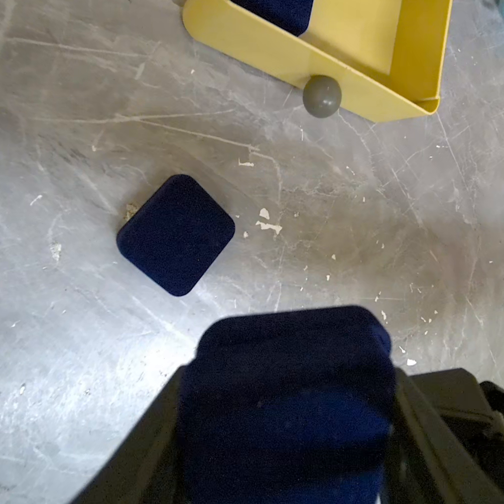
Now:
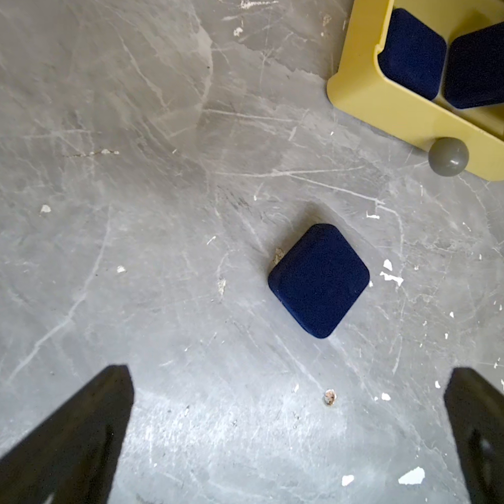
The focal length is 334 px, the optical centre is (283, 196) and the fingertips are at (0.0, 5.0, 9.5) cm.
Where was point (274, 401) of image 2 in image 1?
[136, 363]
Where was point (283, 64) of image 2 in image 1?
out of view
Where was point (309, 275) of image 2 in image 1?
[162, 233]
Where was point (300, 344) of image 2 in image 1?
[164, 303]
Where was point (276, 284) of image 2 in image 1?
[122, 245]
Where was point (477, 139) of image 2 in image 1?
[349, 77]
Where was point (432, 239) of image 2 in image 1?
[313, 184]
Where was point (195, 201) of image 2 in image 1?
[7, 154]
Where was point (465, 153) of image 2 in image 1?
[337, 92]
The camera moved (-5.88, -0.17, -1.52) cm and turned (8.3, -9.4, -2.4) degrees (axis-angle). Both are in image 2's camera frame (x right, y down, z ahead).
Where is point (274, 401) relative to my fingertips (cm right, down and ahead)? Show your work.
Same point in image 1: (136, 363)
Lens distortion: small
Corrected for the turn = (136, 363) rotated by (-8.3, 9.4, 2.4) degrees = (180, 410)
Shift in x = 180 - 274 = -94 px
Pixels from centre = 180 - 283 = -103 px
Depth = (focal length * move right - pixels from centre * move ahead) / shift = (334 * (-5.88) - (-103) * (-1.52)) / (-94) = (-1963.92 - 156.56) / (-94) = -2120.48 / (-94) = 22.6 cm
Right of the camera ~ -0.6 cm
Down from the camera ~ 13.0 cm
Offset = (right, down, depth) - fingertips = (-0.6, 13.0, 22.6) - (0.0, 5.0, 9.5) = (-0.6, 8.0, 13.1) cm
Between the fingers? no
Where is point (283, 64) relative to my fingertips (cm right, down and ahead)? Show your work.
Same point in image 1: out of view, so can't triangulate
Estimated depth ~ 24.8 cm
Right of the camera ~ 0.0 cm
Down from the camera ~ -9.2 cm
Offset = (right, down, depth) - fingertips = (0.0, -9.2, 24.8) - (0.0, 5.0, 9.5) = (0.0, -14.2, 15.3) cm
Between the fingers? no
